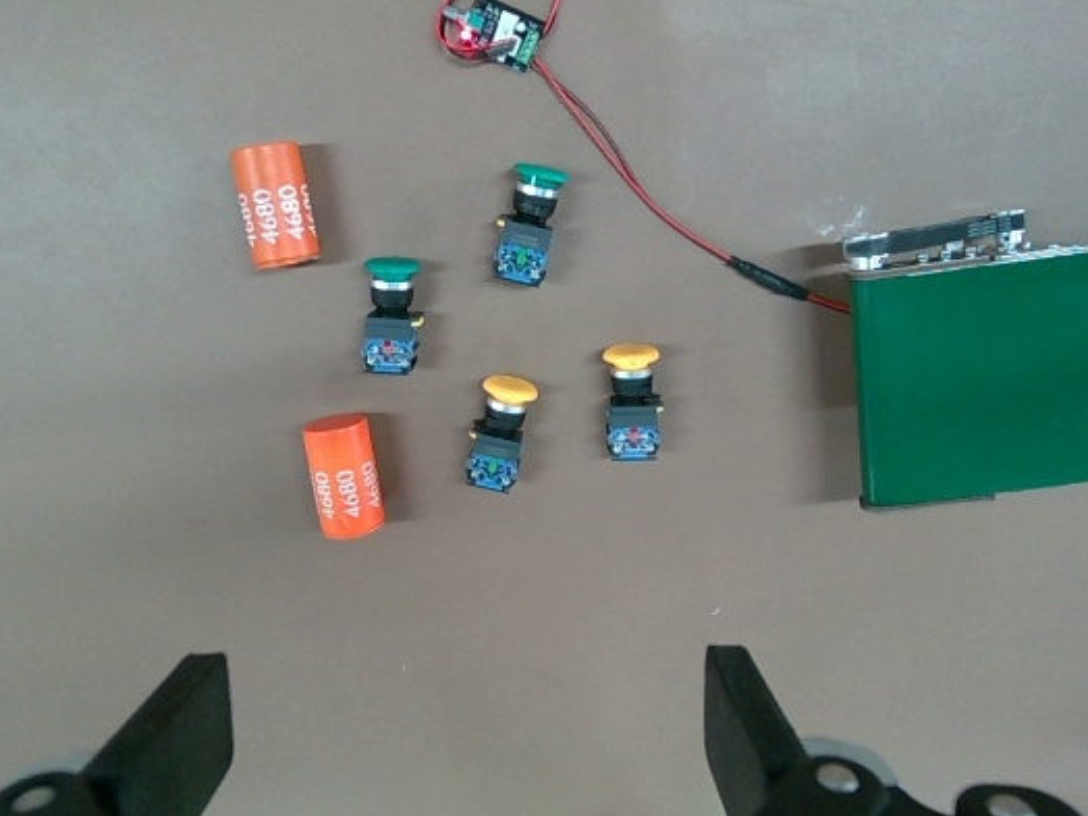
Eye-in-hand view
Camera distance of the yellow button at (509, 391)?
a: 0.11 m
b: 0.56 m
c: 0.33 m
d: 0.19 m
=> b: 0.56 m
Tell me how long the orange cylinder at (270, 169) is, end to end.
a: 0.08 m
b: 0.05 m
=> a: 0.08 m
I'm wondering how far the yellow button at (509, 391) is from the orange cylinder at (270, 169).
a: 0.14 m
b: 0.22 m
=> b: 0.22 m
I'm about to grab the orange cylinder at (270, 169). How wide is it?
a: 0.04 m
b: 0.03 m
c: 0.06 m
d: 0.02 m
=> a: 0.04 m
